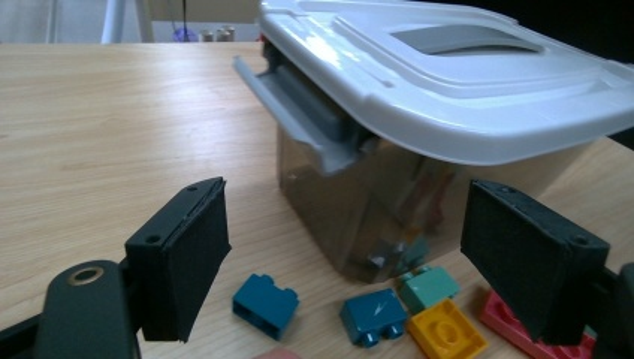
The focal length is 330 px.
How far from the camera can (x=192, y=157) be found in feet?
0.897

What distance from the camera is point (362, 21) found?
0.189 meters

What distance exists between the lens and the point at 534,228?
71 millimetres

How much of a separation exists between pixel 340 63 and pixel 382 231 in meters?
0.087

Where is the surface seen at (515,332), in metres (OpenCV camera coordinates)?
(0.116, 0.090, 0.189)

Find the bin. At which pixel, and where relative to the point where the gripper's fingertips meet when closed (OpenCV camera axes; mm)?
(374, 202), offset (19, 4, 48)

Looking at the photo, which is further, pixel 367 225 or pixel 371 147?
pixel 367 225

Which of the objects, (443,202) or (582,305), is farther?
(443,202)

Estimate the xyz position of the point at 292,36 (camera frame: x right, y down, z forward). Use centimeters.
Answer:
(-1.2, -7.0, 15.8)

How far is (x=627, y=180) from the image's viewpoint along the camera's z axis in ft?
1.243

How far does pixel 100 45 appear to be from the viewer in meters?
0.401

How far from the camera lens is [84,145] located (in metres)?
0.260

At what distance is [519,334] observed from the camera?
0.188m

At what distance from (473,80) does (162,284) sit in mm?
144

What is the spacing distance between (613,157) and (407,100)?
46.2 centimetres

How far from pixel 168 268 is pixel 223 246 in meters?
0.031

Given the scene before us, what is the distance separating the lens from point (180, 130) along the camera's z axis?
29.8 cm

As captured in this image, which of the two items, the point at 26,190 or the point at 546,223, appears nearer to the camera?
the point at 546,223
